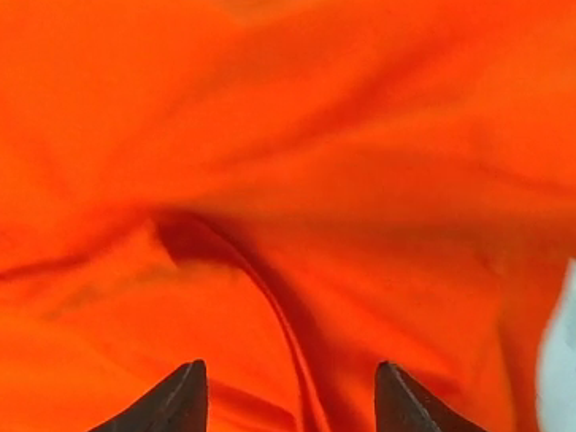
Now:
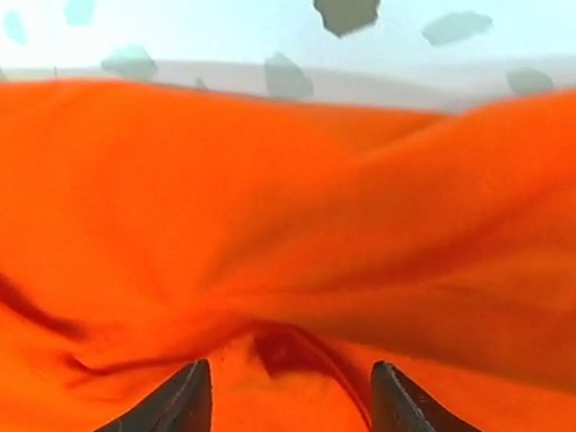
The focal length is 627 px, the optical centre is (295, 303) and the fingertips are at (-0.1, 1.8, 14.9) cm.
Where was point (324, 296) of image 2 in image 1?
[222, 175]
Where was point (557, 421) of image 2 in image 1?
[459, 298]
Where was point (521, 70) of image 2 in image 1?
out of view
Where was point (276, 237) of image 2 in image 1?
[173, 119]
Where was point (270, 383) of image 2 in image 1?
[177, 272]
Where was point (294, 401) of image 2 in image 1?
[203, 292]
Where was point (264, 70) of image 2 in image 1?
out of view
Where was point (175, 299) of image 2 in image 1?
[75, 193]
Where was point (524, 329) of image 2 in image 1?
[415, 183]
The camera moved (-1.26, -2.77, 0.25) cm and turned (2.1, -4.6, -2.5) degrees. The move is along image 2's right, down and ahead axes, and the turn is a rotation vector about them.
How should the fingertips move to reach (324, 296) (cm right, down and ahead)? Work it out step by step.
Match in image 1: (222, 175)
Lens distortion: small
With the camera's turn undone = (222, 175) rotated by (-2.1, 4.6, 2.5) degrees = (278, 198)
Parallax in y = 198 - 296 = -98 px
Pixels from centre = 198 - 303 = -105 px
Depth = (focal length * move down - pixels from centre * move ahead) / parallax = (627 * (-2.77) - (-105) * 0.25) / (-98) = (-1736.79 - (-26.25)) / (-98) = -1710.54 / (-98) = 17.5 cm
Right of the camera = (x - centre x) * depth / focal length = (324 - 295) * 17.5 / 627 = 0.8 cm
Down from the camera = (y - centre y) * depth / focal length = (296 - 303) * 17.5 / 627 = -0.2 cm
From the fingertips = (right, down, depth) - fingertips = (0.8, -0.2, 17.5) - (-0.1, 1.8, 14.9) = (0.9, -2.0, 2.6) cm
Between the fingers? no
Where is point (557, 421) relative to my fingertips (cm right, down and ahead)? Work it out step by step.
Match in image 1: (459, 298)
Lens distortion: small
With the camera's turn undone = (459, 298) rotated by (-2.1, 4.6, 2.5) degrees = (514, 330)
Parallax in y = 330 - 421 = -91 px
Pixels from centre = 330 - 303 = 27 px
Depth = (focal length * move down - pixels from centre * move ahead) / parallax = (627 * (-2.77) - 27 * 0.25) / (-91) = (-1736.79 - 6.75) / (-91) = -1743.54 / (-91) = 19.2 cm
Right of the camera = (x - centre x) * depth / focal length = (557 - 295) * 19.2 / 627 = 8.0 cm
Down from the camera = (y - centre y) * depth / focal length = (421 - 303) * 19.2 / 627 = 3.6 cm
From the fingertips = (right, down, depth) - fingertips = (8.0, 3.6, 19.2) - (-0.1, 1.8, 14.9) = (8.1, 1.8, 4.3) cm
Between the fingers? no
